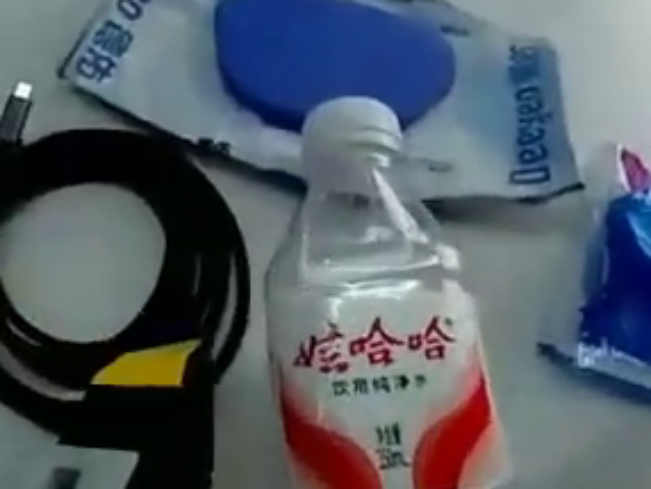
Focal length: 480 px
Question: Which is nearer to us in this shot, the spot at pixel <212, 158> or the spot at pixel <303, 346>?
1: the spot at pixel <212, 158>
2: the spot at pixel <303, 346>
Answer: 2

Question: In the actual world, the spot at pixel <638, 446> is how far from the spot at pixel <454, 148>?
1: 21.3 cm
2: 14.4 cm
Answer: 2

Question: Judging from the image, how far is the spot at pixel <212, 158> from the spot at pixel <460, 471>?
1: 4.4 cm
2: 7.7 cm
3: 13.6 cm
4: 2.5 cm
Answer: 3

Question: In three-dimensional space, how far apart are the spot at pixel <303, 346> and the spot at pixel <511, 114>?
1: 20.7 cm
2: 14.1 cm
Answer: 2

